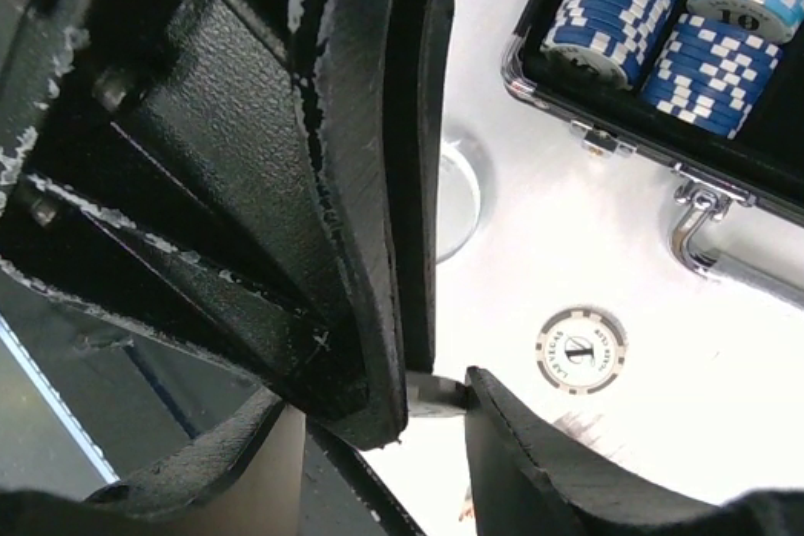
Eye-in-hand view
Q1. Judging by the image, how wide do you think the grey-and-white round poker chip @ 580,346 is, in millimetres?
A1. Roughly 40 millimetres

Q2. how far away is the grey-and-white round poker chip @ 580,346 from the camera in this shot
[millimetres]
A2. Roughly 279 millimetres

